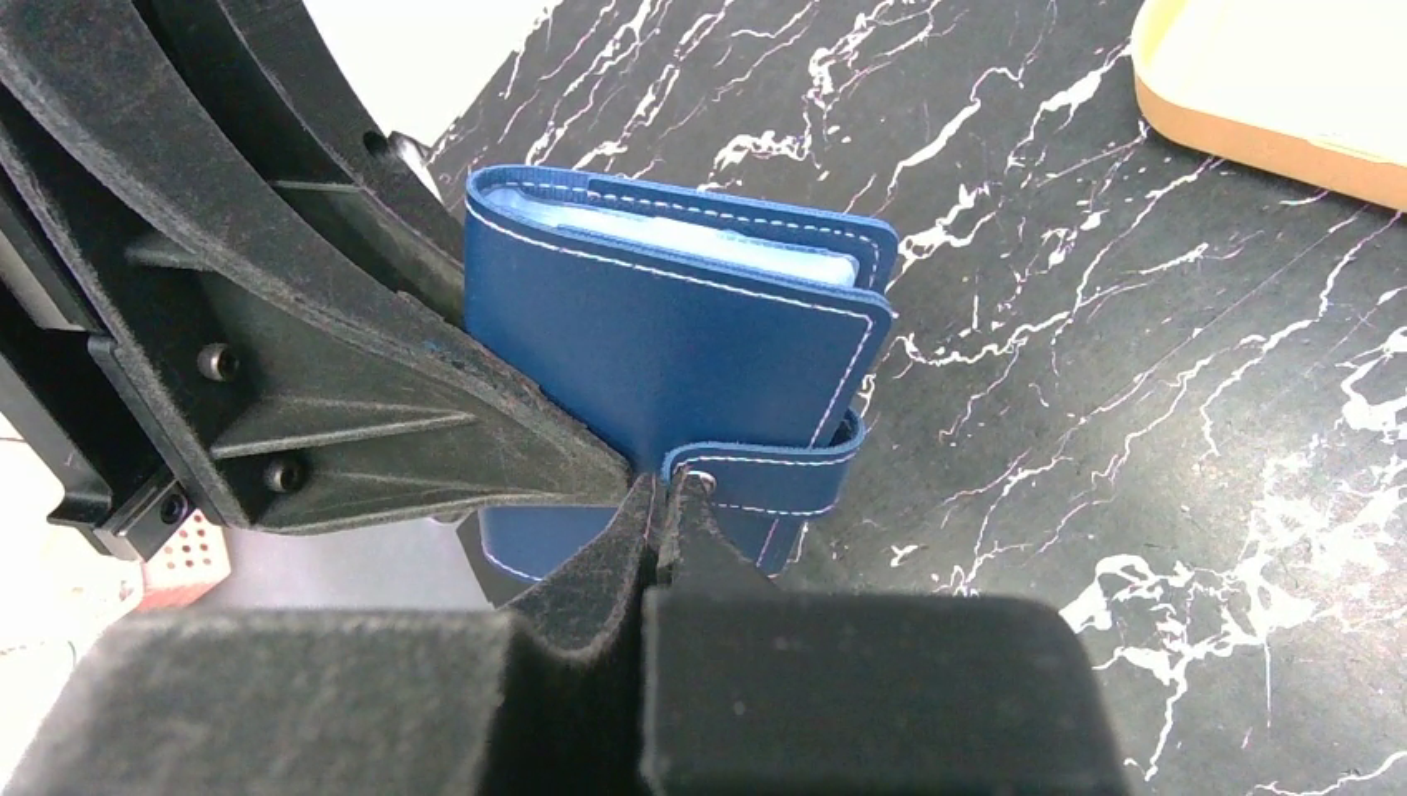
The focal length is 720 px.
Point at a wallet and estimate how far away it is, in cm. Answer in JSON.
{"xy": [686, 310], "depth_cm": 12.0}
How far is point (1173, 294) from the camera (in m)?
0.32
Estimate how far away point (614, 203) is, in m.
0.12
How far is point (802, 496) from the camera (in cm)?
14.5
